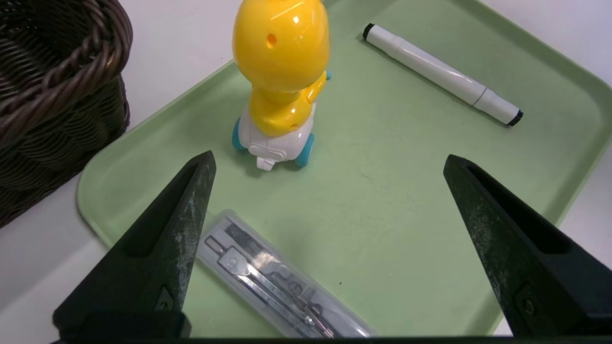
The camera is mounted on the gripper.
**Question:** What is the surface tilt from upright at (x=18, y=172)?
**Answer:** 20°

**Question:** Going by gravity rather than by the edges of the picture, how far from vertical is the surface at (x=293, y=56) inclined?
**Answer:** 22°

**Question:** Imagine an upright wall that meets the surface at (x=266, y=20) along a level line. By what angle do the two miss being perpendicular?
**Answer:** 35°

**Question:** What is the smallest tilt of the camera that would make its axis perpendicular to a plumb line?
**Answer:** 66°

